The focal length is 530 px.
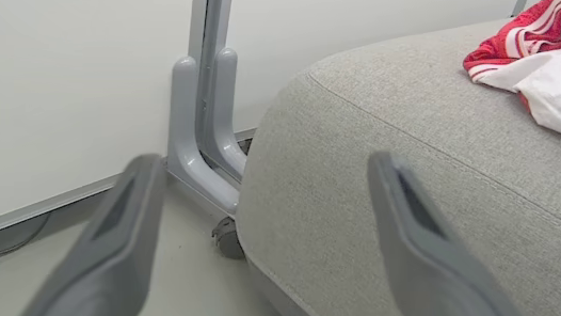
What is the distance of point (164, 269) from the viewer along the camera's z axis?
73.4 centimetres

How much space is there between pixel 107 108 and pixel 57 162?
9.4 cm

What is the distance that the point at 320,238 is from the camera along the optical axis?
19.70 inches

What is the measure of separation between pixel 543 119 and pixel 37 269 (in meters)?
0.626

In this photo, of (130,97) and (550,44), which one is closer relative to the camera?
(550,44)

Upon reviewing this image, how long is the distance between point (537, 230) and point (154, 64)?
0.525 m

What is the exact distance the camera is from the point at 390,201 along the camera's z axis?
0.294 feet

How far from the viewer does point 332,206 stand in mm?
481

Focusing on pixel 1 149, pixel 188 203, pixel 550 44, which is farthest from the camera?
pixel 188 203

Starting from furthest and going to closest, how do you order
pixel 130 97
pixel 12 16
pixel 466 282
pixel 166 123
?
pixel 166 123 → pixel 130 97 → pixel 12 16 → pixel 466 282

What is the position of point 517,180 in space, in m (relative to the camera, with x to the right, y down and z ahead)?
(0.177, 0.017, 0.384)

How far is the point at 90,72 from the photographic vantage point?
2.107 ft

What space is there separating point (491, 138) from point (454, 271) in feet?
1.227

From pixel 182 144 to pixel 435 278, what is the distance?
76.4 centimetres

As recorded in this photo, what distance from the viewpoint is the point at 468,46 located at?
1.891ft

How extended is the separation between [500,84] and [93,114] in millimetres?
490

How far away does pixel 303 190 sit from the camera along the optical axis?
506mm

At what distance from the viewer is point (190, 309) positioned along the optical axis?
0.683 metres

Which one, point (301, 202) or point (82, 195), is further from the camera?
point (82, 195)

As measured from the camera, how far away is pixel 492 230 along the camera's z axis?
379mm

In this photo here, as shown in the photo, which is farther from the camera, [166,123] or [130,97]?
[166,123]

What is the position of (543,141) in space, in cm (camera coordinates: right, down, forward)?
(21.0, -1.3, 40.9)

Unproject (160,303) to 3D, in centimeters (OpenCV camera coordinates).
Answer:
(-15.3, 18.7, 68.1)
